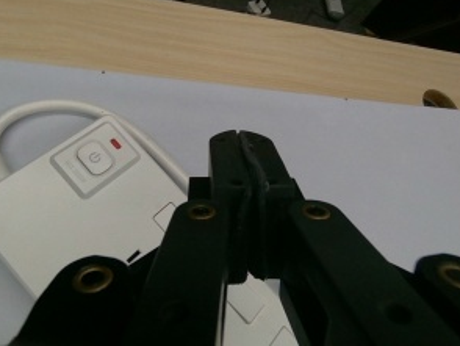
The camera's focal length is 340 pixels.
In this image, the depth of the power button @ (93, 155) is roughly 17.8 centimeters.
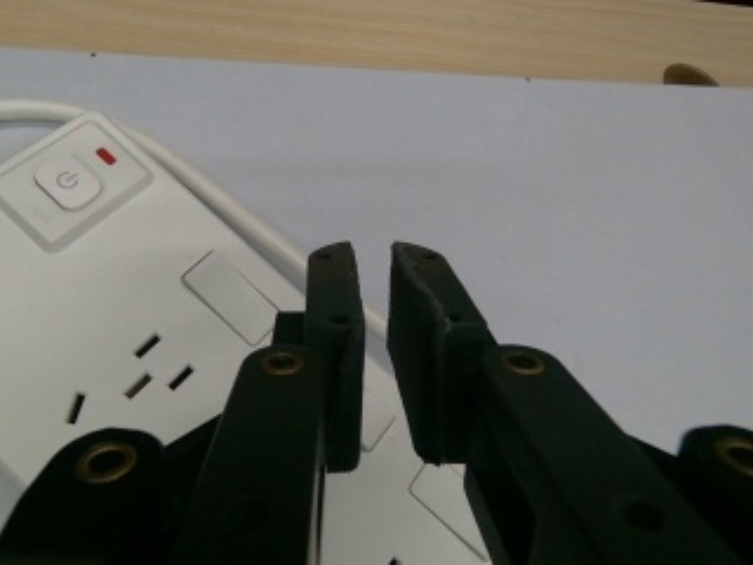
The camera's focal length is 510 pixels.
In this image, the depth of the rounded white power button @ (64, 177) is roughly 14.8 centimeters.
